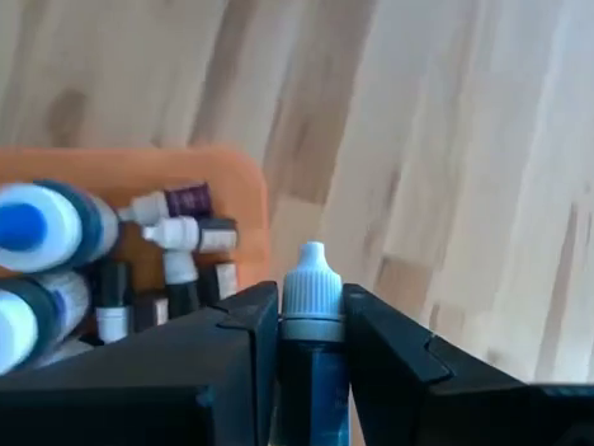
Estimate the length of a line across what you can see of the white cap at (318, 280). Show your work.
Physical size ≈ 1.3 cm
Opposite edges: (284, 280), (340, 280)
Size in the image = 340 − 284 = 56 px
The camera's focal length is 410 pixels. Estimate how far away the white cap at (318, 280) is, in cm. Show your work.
Distance = focal length × physical size / size in the image = 410 × 1.3 / 56 = 9.5 cm
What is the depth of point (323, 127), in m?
0.247
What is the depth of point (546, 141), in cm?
28.1
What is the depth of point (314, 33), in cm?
24.5
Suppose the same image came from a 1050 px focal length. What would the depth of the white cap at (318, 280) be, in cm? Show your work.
Distance = focal length × physical size / size in the image = 1050 × 1.3 / 56 = 24.4 cm
